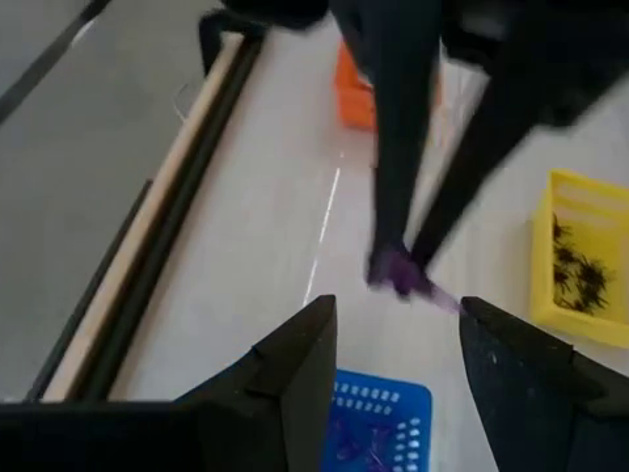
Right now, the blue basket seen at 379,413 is 232 millimeters from the gripper tips.
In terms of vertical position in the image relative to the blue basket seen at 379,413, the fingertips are further up.
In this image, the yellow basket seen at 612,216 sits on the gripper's right.
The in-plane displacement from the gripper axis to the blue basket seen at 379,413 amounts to 3 millimeters to the right and 173 millimeters down.
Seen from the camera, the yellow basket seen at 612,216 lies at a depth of 426 millimeters.
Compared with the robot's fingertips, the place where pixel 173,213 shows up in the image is higher.
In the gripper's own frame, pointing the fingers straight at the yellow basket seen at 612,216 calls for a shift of 242 millimeters to the right and 67 millimeters down.
